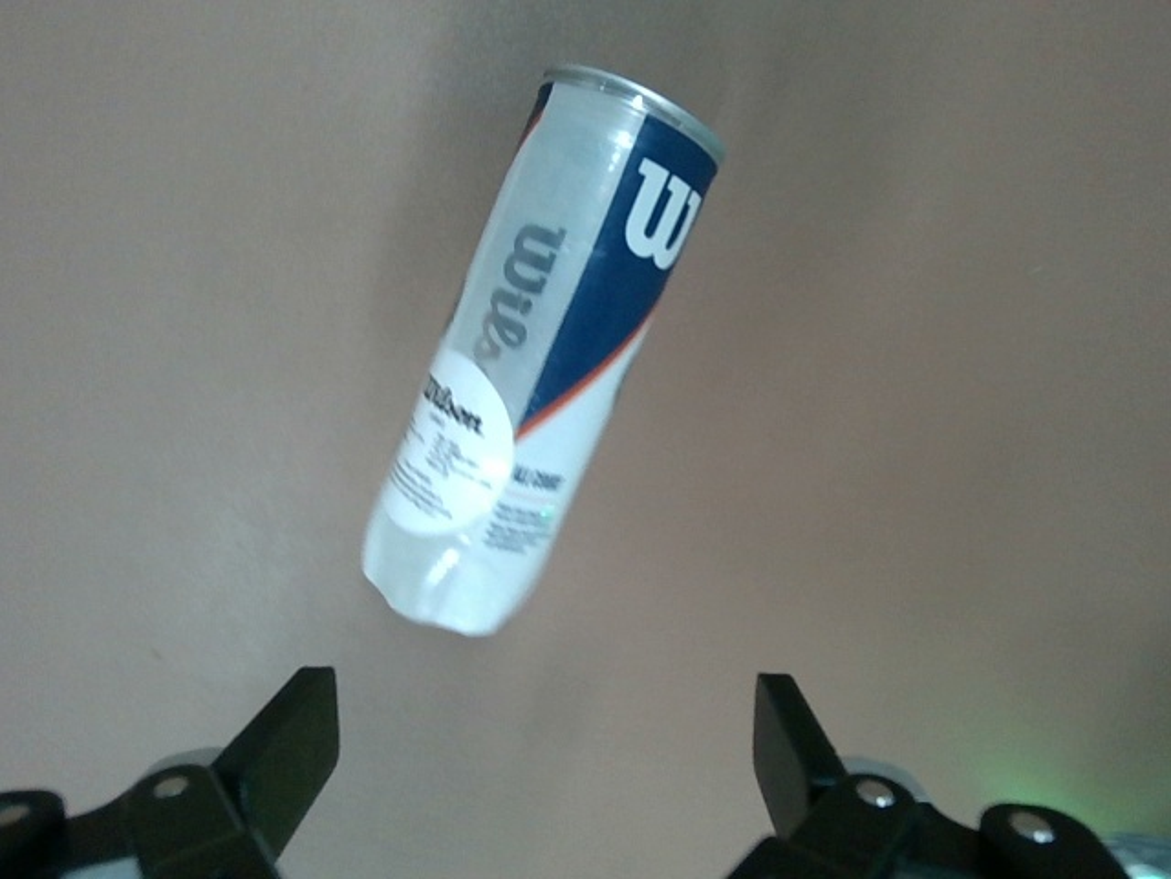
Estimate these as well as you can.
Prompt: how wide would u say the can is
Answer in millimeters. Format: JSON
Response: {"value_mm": 69}

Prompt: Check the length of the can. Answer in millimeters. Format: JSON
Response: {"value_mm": 212}

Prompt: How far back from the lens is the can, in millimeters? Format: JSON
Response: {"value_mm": 254}

